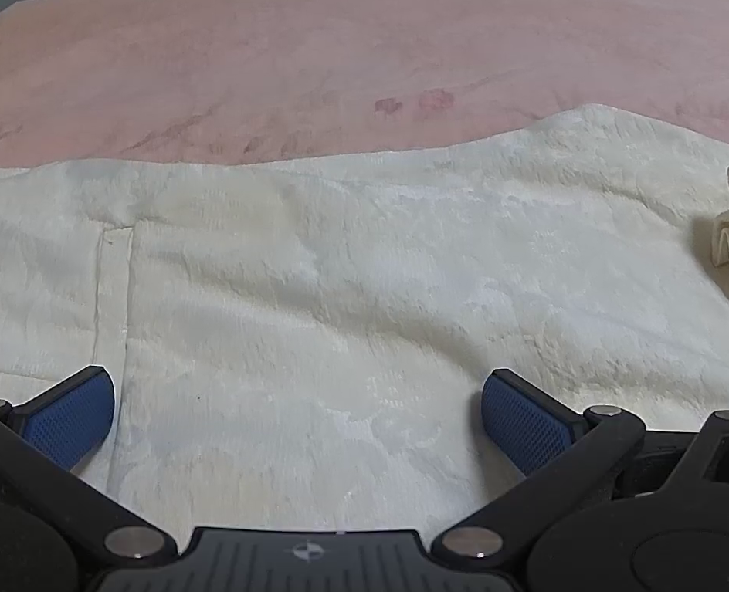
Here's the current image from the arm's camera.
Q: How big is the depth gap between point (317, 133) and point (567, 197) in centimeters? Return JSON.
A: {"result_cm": 6.6}
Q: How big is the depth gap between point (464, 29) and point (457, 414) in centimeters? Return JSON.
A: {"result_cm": 24.1}
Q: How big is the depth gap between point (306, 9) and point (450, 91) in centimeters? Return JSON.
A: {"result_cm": 11.1}
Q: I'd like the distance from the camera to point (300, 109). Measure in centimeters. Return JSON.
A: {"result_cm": 29.0}
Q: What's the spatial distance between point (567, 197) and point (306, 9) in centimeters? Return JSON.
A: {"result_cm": 31.8}
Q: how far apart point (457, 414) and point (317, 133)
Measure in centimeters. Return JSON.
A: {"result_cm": 16.9}
